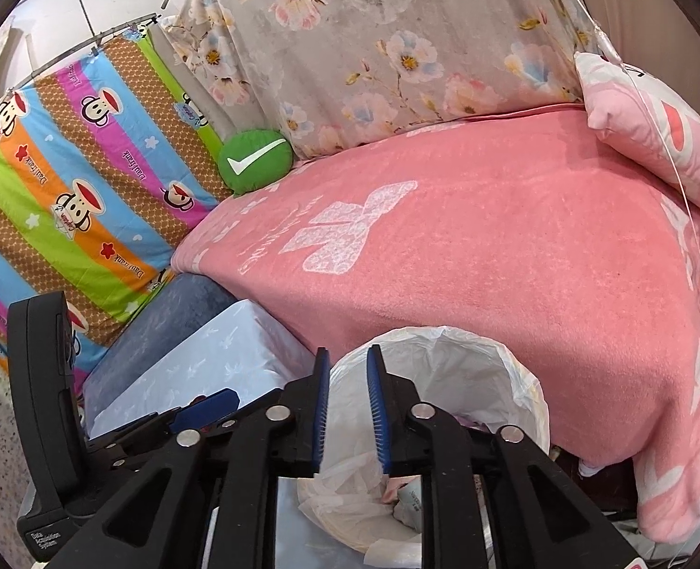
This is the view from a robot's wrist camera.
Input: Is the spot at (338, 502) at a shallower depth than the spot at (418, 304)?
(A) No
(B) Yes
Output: B
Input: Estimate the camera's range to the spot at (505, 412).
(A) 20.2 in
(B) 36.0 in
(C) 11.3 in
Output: C
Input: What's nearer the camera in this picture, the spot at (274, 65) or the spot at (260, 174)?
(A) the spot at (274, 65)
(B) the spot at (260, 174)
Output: A
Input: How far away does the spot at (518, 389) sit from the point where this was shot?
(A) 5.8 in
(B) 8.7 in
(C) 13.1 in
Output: B
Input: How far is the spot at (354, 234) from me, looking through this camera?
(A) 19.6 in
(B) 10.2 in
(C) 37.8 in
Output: A
